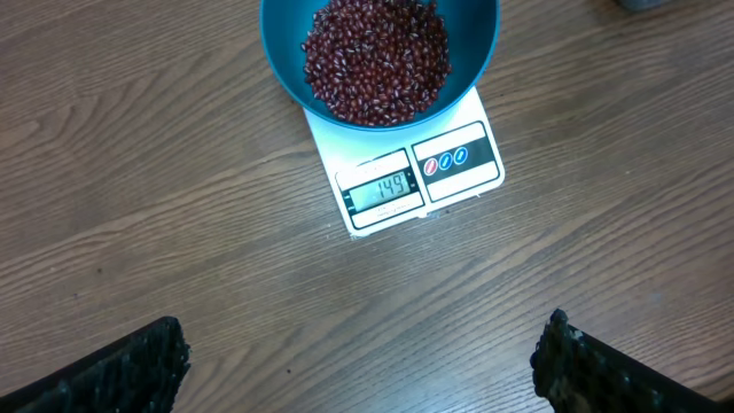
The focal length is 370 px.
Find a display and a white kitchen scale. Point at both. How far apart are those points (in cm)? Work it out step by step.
Display: at (388, 188), depth ~ 33.9 cm
White kitchen scale: at (406, 171), depth ~ 33.7 cm
Offset across the image ~ 2.3 cm
Depth offset = 33.9 - 33.7 = 0.2 cm
Straight-line distance = sqrt(offset across the image**2 + depth offset**2) = sqrt(2.3**2 + 0.2**2) = 2.3 cm
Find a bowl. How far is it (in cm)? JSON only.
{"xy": [470, 29], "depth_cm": 29.4}
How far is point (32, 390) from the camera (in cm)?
6.0
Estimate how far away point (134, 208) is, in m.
0.360
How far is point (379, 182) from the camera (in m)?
0.338
